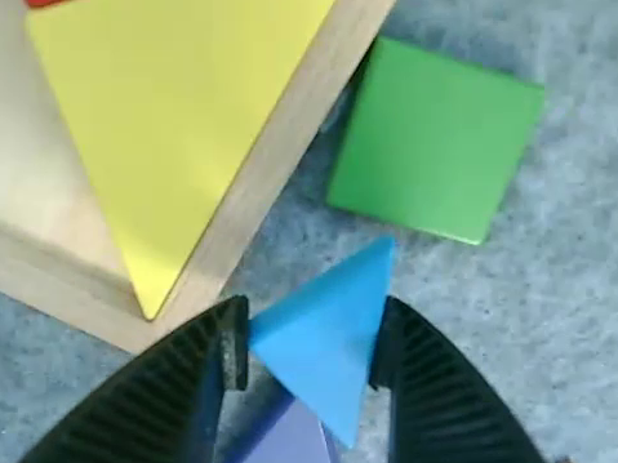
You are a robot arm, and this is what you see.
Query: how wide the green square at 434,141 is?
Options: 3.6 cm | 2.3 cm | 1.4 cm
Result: 3.6 cm
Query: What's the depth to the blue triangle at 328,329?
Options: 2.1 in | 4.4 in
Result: 4.4 in
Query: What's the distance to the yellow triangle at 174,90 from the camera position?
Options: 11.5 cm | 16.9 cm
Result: 11.5 cm
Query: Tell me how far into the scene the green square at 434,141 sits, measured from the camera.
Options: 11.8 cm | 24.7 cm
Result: 11.8 cm
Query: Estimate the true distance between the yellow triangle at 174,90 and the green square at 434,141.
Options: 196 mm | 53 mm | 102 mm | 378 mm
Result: 53 mm
